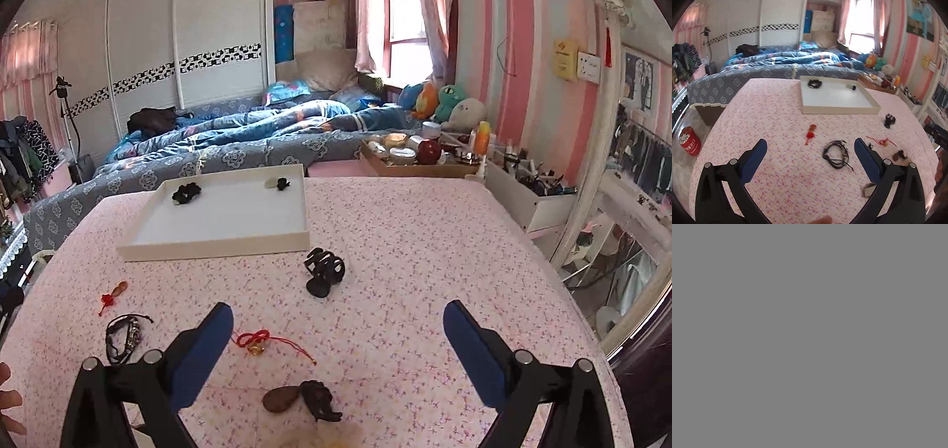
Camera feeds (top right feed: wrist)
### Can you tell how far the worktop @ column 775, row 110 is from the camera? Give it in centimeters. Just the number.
34.5

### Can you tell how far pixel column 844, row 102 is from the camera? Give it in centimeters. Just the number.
42.2

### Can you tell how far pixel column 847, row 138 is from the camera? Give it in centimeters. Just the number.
28.7

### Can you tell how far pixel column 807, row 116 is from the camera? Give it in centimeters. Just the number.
34.0

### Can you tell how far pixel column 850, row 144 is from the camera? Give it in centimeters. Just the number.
27.2

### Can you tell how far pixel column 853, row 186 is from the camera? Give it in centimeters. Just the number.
18.0

